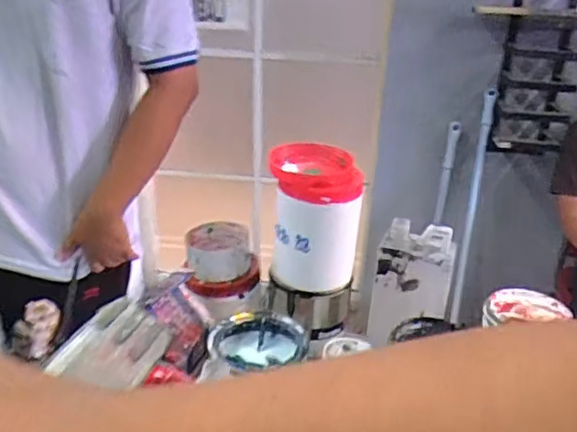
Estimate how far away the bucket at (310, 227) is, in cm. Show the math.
Edge pixels: (313, 142), (313, 293)
Physical size ≈ 19.0 cm
Size in pixels = 293 - 142 = 151 px
Focal length ≈ 590 px
Distance = focal length · physical size / size in pixels = 590 · 19.0 / 151 = 74.2 cm
